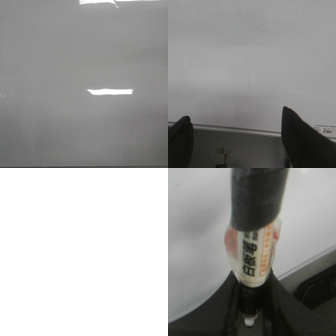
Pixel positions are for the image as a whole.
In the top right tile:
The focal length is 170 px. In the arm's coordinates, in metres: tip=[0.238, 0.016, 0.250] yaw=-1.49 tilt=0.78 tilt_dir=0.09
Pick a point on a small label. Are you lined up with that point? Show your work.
Small label: pixel (327, 129)
Going straight down, the gripper lands at: (241, 153)
Error right in the image: about 0.193 m
Error up in the image: about 0.035 m
Image right, in the arm's axes = (cos(yaw), sin(yaw)) = (cos(-1.49), sin(-1.49)) = (0.081, -0.997)
Image up, in the arm's axes = (-sin(yaw), cos(yaw)) = (0.997, 0.081)
Move = error right * image right + error up * image up = 0.193 * (0.081, -0.997) + 0.035 * (0.997, 0.081) = (0.051, -0.190) m
Target = tip + move = (0.238, 0.016) + (0.051, -0.190) = (0.289, -0.174) m
Length of the move = sqrt(0.051^2 + (-0.190)^2) = 0.197 m
Lined up (within 0.02 m)? 0.197 >= 0.02, so no
